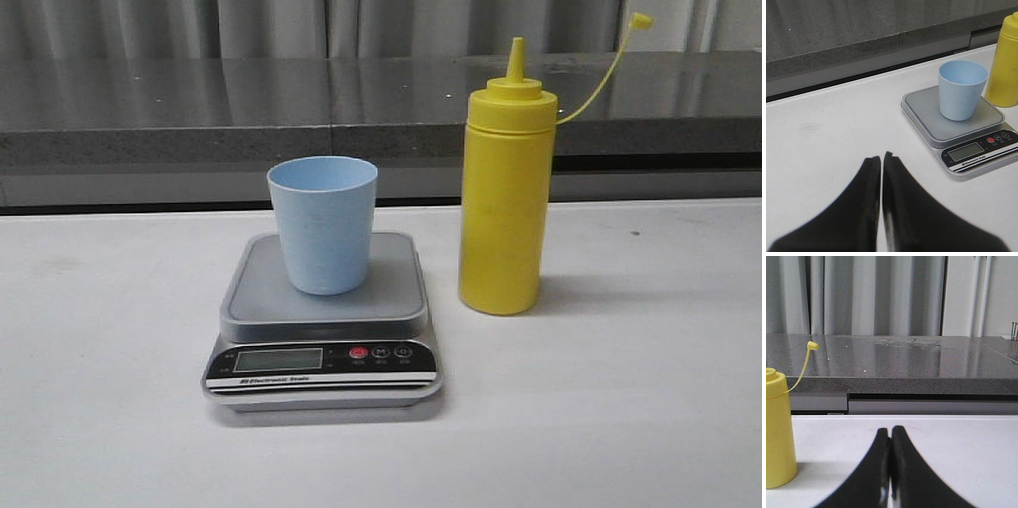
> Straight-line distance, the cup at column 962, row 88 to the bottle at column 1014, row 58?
131 mm
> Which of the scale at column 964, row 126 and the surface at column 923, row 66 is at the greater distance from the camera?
the surface at column 923, row 66
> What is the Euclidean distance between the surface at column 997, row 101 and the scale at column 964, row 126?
125 mm
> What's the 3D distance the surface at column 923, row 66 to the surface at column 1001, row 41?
238 mm
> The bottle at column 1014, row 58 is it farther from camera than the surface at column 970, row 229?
yes
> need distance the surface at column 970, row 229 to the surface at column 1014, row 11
766 mm
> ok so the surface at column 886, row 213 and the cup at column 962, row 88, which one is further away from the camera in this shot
the cup at column 962, row 88
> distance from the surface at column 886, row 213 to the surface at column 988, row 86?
482 mm
